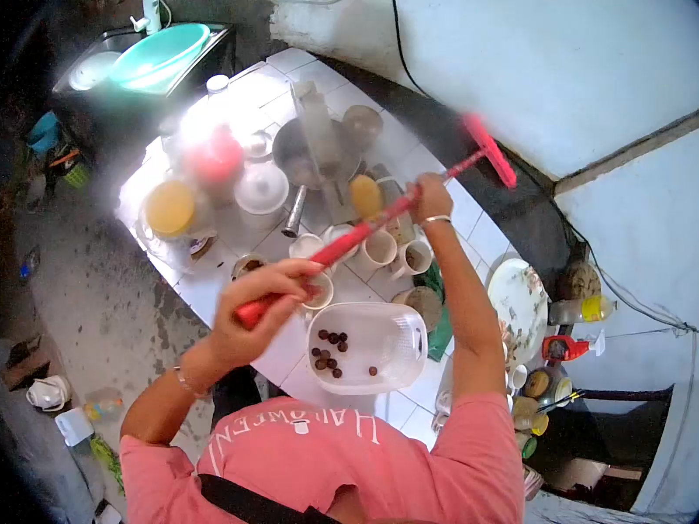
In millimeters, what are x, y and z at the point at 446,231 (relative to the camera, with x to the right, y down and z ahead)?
(157, -49, 416)

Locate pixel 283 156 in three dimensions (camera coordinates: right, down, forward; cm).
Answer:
(-15.1, -23.5, 55.8)

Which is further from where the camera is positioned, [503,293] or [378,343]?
[503,293]

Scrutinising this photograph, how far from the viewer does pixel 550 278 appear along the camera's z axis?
2.660 feet

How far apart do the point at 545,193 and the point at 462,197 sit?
1.975 ft

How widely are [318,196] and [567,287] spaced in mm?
953

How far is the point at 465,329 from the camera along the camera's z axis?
34.4cm

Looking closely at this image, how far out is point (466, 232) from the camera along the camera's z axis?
0.729 m

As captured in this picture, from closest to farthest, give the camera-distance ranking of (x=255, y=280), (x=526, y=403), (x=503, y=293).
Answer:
1. (x=255, y=280)
2. (x=526, y=403)
3. (x=503, y=293)

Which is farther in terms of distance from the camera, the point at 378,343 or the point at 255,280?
the point at 378,343

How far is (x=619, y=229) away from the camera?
75.2 centimetres

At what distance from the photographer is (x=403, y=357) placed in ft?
1.783

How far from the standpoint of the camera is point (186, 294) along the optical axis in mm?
476

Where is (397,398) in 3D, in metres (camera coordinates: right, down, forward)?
(0.107, 0.323, 0.570)

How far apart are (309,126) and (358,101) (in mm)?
268

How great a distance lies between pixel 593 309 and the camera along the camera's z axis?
572mm

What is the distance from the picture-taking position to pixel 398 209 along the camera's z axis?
0.383 metres

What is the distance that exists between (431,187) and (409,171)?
0.903ft

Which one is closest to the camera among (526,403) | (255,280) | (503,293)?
(255,280)

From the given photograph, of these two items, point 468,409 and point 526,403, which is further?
point 526,403

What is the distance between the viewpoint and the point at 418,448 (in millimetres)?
213

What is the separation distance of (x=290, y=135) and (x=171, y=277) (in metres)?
0.407

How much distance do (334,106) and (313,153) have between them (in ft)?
0.823
